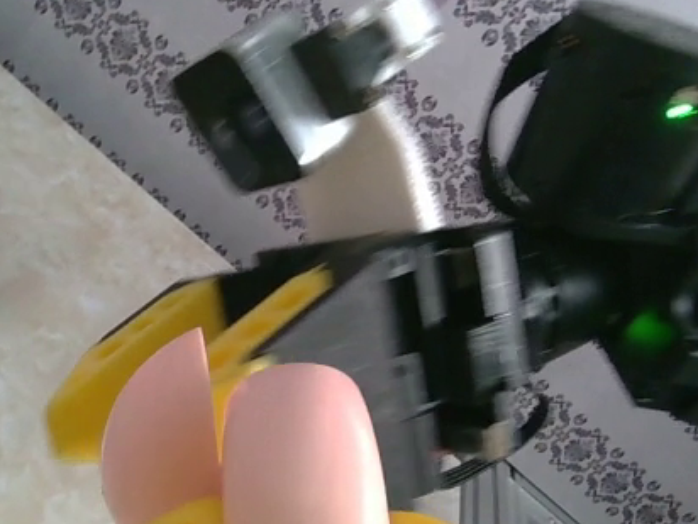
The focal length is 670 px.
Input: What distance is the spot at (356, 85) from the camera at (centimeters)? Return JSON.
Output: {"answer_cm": 17.7}
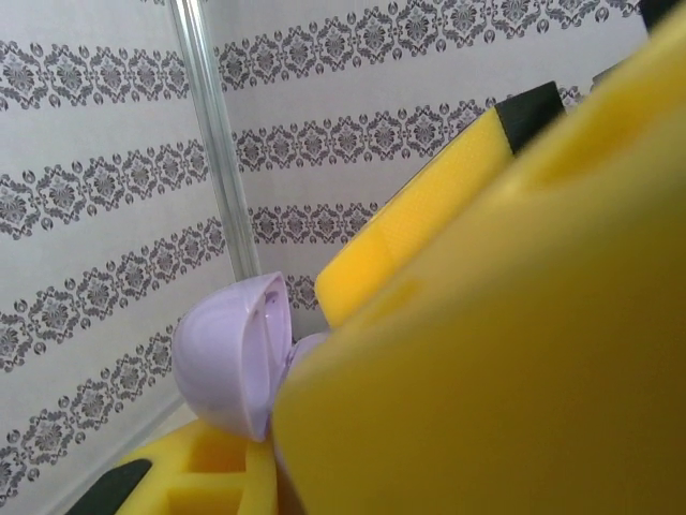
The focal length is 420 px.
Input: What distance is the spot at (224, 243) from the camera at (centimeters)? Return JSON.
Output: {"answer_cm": 77.5}
